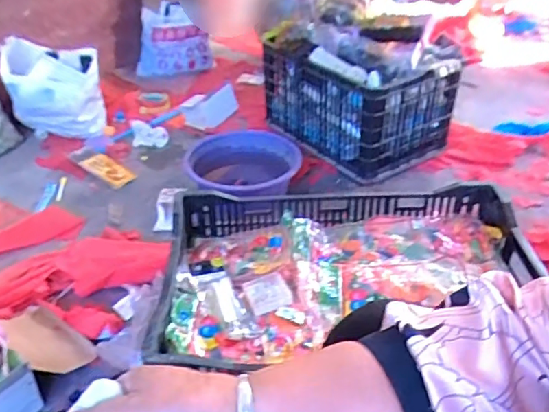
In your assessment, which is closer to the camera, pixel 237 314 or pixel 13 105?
pixel 237 314

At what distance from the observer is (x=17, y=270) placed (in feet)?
3.754

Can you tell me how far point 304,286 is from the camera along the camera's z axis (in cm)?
86.9

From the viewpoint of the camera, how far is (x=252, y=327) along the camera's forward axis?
80.1cm

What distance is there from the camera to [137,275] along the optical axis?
44.38 inches

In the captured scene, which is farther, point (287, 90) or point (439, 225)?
point (287, 90)

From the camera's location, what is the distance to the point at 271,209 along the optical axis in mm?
1043

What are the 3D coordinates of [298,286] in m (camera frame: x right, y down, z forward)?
(0.037, 0.129, 0.871)

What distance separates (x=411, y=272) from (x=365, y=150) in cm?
56.5

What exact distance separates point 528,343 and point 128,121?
5.727 ft

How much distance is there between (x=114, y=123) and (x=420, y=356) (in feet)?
5.661

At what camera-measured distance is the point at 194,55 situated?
98.18 inches

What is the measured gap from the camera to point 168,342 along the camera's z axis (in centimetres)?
75.5

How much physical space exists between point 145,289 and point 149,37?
1697mm

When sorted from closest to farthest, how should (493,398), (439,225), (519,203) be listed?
(493,398) → (439,225) → (519,203)

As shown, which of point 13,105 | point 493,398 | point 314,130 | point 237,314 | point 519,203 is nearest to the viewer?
point 493,398

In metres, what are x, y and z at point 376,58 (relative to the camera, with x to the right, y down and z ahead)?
(0.248, -0.361, 1.339)

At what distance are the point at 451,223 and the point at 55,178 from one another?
1.126 metres

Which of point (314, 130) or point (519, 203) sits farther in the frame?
point (314, 130)

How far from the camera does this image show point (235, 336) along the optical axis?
0.790 meters

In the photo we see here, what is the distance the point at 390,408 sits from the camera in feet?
1.059

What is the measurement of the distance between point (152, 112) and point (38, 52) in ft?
1.426

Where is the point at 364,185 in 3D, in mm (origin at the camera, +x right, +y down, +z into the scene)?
(238, -56, 1466)
